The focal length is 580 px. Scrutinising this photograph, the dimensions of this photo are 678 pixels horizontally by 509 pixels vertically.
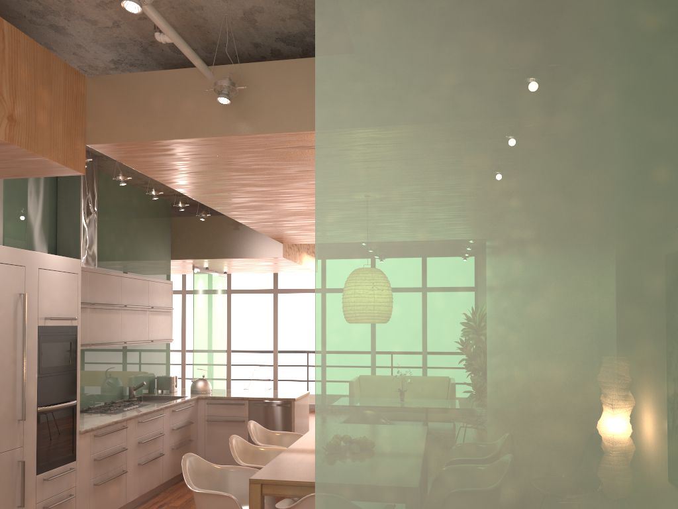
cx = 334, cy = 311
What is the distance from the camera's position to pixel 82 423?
503 cm

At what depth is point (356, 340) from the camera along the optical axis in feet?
6.61

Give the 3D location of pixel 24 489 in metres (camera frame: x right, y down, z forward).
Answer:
(-2.14, 1.23, 4.03)

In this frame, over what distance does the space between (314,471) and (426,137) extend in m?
2.43

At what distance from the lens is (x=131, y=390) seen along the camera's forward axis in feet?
21.9

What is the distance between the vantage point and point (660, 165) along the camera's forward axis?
6.07ft

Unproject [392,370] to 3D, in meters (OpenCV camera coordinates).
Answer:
(0.20, 0.20, 1.99)

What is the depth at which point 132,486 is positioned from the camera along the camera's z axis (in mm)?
5509

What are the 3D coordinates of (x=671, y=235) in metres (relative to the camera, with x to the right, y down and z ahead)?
(1.06, -0.24, 1.84)

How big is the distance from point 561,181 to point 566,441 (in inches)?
33.2

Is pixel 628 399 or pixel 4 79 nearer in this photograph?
pixel 628 399

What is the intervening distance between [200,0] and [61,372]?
2.93 m

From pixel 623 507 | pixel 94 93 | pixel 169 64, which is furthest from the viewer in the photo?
pixel 169 64

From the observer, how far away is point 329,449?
6.64 feet

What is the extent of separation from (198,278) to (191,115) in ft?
18.8

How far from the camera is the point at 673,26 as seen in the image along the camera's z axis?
6.08 ft

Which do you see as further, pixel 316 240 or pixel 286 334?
pixel 286 334

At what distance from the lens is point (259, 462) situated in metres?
4.86

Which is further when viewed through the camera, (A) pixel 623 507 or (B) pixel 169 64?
(B) pixel 169 64

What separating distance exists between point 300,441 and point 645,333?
3264 mm

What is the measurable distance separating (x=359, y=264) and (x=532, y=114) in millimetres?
752

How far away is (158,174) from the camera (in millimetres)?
4059

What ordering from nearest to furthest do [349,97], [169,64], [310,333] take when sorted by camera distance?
1. [349,97]
2. [169,64]
3. [310,333]
